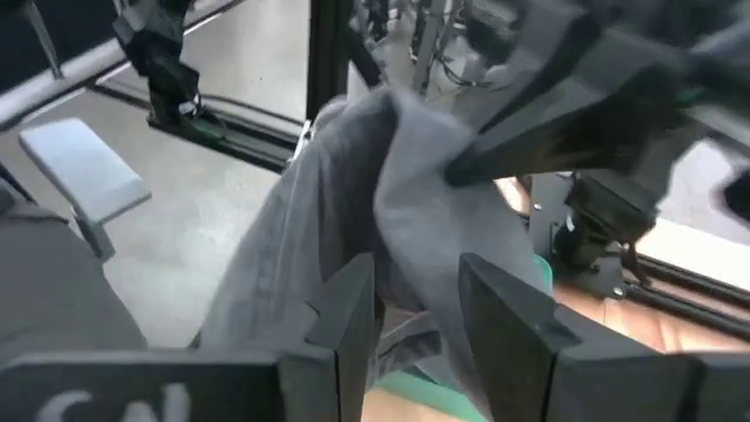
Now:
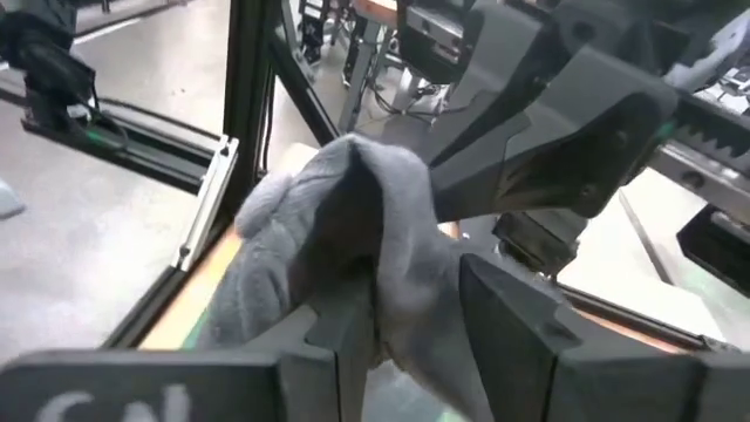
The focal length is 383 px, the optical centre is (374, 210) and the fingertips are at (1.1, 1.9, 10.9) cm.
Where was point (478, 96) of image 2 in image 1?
[520, 76]
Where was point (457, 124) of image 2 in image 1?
[502, 99]
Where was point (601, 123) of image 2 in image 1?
[624, 92]
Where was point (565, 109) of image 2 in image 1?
[594, 82]
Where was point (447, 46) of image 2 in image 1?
[503, 30]
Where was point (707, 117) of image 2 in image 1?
[732, 82]
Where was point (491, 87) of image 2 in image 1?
[532, 67]
